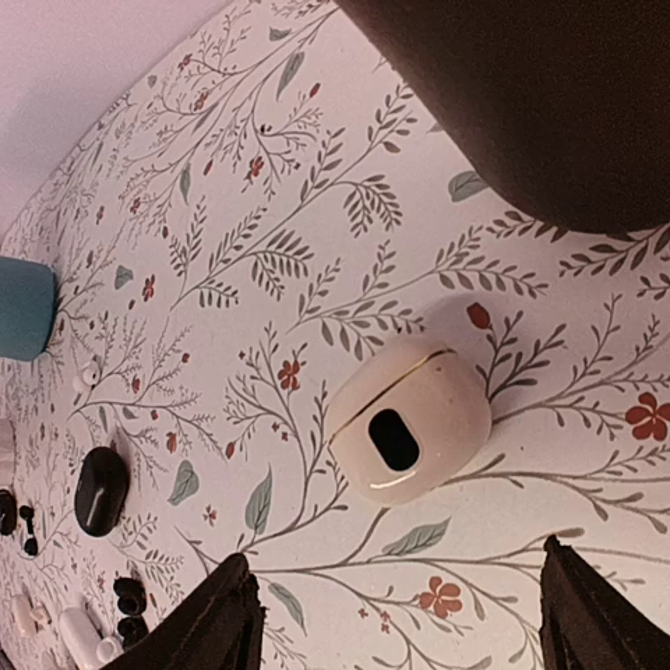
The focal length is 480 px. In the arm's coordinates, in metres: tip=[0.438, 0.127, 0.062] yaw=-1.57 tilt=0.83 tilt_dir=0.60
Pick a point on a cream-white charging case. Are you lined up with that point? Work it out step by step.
Cream-white charging case: at (408, 419)
Going straight down, the gripper lands at: (490, 528)
Offset right in the image ≈ -0.015 m
Offset up in the image ≈ 0.036 m
Image right, in the arm's axes = (cos(yaw), sin(yaw)) = (cos(-1.57), sin(-1.57)) = (0.001, -1.000)
Image up, in the arm's axes = (-sin(yaw), cos(yaw)) = (1.000, 0.001)
Move = offset right × image right + offset up × image up = -0.015 × (0.001, -1.000) + 0.036 × (1.000, 0.001) = (0.036, 0.015) m
Target = tip + move = (0.438, 0.127) + (0.036, 0.015) = (0.474, 0.142) m
Distance to move = √(0.036² + 0.015²) = 0.039 m
Lined up (within 0.02 m)? 0.039 ≥ 0.02, so no
